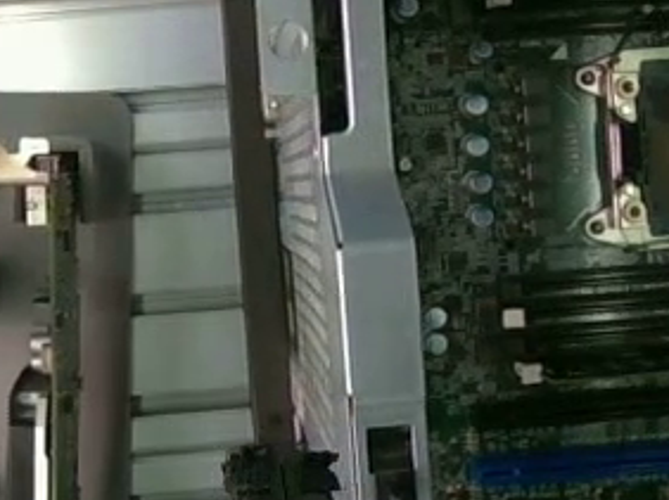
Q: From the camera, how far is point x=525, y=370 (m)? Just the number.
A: 0.345
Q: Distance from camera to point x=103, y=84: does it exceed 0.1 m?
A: Yes.
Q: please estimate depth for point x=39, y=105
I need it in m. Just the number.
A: 0.347
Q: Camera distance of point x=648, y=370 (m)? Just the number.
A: 0.363
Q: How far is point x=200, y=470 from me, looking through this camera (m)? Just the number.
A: 0.370
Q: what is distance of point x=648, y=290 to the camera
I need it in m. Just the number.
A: 0.366
